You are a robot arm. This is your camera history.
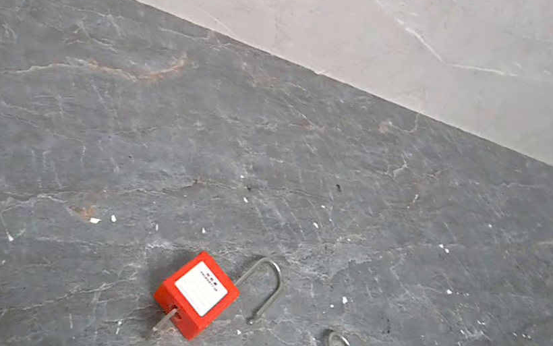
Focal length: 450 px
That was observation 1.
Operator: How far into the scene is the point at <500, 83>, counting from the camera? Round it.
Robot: 27 in
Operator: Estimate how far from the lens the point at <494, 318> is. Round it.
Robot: 19 in
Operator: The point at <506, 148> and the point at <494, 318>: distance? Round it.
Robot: 15 in
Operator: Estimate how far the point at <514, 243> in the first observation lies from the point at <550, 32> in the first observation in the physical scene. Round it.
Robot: 10 in
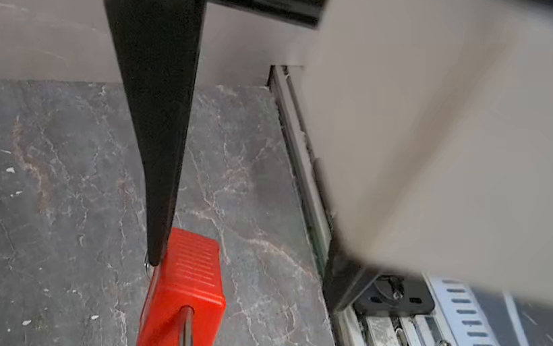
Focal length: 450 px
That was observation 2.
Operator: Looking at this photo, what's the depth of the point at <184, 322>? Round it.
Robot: 4 in
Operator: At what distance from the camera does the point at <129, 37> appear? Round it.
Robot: 4 in
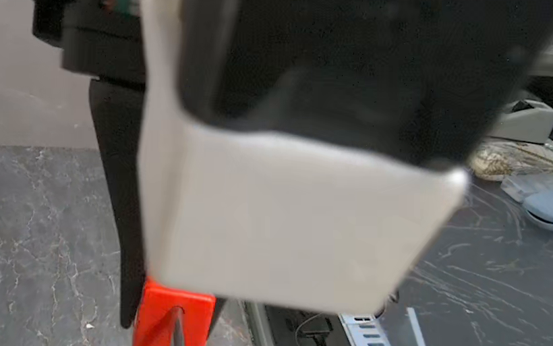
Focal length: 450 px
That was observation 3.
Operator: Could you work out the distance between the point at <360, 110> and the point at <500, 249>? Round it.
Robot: 26 in
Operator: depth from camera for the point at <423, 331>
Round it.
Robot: 19 in
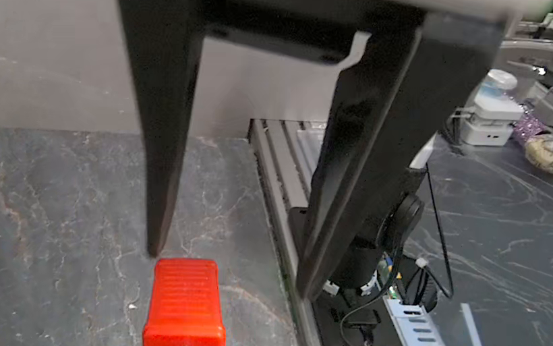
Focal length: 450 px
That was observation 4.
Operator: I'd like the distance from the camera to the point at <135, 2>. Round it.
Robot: 4 in
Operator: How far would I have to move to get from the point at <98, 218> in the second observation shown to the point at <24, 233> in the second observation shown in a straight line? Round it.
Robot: 3 in
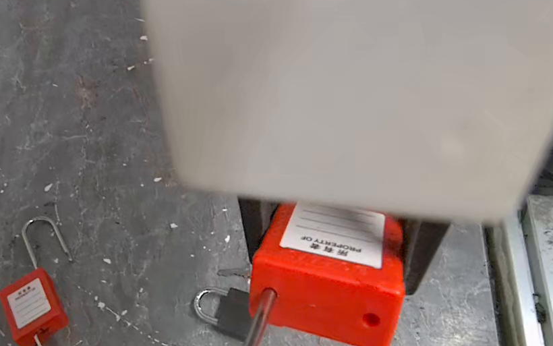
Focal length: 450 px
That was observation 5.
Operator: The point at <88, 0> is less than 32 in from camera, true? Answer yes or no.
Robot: yes
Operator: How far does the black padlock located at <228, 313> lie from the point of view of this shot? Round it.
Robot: 12 in
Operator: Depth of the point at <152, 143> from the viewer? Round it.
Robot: 17 in
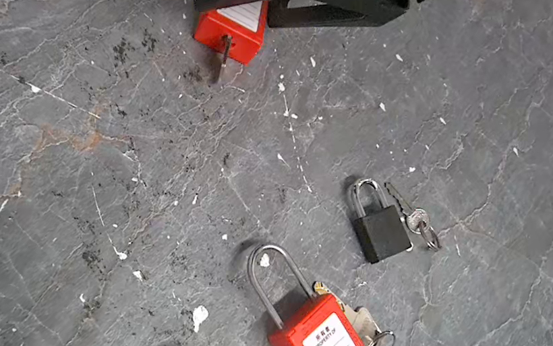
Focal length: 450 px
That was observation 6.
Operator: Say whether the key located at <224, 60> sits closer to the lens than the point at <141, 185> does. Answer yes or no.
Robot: no
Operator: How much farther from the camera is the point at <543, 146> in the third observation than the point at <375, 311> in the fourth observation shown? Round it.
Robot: 15 in
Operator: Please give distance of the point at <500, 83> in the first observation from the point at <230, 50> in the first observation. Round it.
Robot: 15 in
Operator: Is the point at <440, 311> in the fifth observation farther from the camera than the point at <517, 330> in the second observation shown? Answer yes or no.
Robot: no
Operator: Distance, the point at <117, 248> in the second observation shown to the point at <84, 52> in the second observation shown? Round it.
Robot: 15 in
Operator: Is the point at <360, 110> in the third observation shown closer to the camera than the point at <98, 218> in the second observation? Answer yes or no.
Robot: yes
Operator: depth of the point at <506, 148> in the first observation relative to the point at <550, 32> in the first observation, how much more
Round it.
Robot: 6 in
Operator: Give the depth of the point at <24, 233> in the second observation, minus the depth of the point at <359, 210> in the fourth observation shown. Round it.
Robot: 11 in
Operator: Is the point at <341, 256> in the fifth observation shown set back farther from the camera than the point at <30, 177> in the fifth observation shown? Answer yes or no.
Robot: no
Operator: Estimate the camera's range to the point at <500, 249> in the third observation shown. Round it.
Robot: 25 in
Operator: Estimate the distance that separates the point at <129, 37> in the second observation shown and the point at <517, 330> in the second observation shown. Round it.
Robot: 17 in
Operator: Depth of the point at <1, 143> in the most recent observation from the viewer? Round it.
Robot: 8 in
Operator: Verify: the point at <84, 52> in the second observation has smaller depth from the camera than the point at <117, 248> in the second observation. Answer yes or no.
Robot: no
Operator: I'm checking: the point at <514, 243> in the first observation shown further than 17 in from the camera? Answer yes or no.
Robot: yes
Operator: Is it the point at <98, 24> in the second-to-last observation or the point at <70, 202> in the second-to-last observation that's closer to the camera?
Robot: the point at <70, 202> in the second-to-last observation
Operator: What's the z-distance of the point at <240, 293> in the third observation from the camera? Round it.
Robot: 2 in
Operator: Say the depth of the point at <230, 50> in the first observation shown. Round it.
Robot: 21 in
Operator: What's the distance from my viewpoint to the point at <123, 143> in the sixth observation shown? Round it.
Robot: 9 in
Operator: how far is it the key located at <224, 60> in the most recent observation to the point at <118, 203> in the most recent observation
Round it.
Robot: 4 in
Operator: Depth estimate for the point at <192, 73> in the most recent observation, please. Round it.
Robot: 11 in
